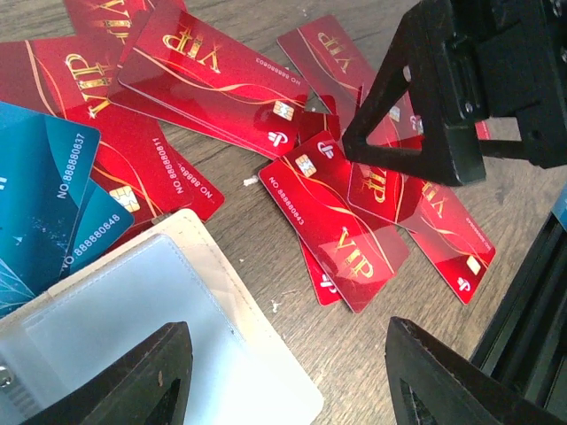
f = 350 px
Camera distance of the card holder seen at (223, 370), in cm? Return JSON.
Answer:
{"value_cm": 13.2}
What's the range from the camera to the surface at (528, 164), in cm? Return JSON.
Answer:
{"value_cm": 28.6}
Figure out whether the surface at (56, 65) or the surface at (539, 144) is nearer the camera. Return JSON.
Answer:
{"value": "surface at (539, 144)"}
